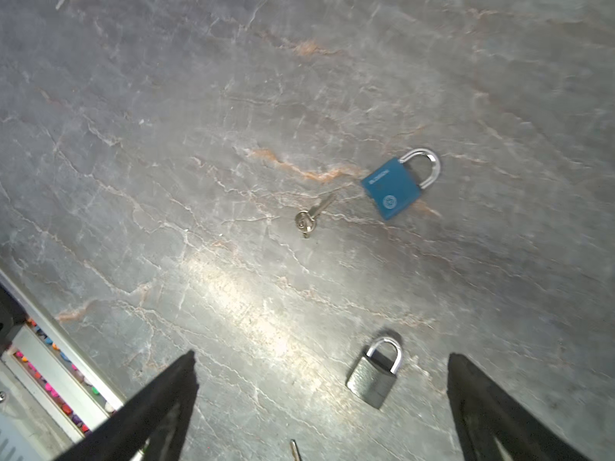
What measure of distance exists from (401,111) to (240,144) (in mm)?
149

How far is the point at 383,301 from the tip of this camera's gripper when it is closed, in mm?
137

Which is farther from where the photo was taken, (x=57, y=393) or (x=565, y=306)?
(x=57, y=393)

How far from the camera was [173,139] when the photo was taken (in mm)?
255

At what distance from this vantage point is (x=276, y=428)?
0.229 meters

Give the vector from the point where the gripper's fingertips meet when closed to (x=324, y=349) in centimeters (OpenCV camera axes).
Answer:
(1.1, 4.8, 12.9)

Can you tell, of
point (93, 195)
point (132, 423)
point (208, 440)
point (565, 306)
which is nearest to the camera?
point (132, 423)

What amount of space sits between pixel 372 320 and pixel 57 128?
35.8cm

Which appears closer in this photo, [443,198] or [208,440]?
[443,198]

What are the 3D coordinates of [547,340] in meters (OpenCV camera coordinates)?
(0.190, 0.081, 0.197)

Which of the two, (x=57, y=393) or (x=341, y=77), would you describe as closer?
(x=341, y=77)

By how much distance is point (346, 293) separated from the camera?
22.3 centimetres

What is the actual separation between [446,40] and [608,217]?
0.189 m

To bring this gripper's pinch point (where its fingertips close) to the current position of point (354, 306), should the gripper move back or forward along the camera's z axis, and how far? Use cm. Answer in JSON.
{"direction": "forward", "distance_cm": 12.6}

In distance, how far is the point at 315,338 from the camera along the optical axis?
226 millimetres

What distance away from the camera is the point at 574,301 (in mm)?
195

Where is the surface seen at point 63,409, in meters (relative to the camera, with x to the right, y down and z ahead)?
(-0.233, 0.160, 0.267)

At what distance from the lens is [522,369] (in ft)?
0.654

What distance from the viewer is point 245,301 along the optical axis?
23.7 cm

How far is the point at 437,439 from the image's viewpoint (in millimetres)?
208

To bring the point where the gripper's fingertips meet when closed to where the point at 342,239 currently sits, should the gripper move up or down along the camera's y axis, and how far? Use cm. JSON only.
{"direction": "up", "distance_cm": 4.0}

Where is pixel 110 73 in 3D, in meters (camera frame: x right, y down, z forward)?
(-0.198, -0.149, 0.269)

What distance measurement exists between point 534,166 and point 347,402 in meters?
0.240

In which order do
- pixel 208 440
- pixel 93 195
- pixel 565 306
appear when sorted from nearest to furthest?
pixel 565 306, pixel 208 440, pixel 93 195

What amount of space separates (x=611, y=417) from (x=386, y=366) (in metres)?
0.170

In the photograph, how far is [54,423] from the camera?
0.876ft

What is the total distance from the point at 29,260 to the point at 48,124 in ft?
0.428
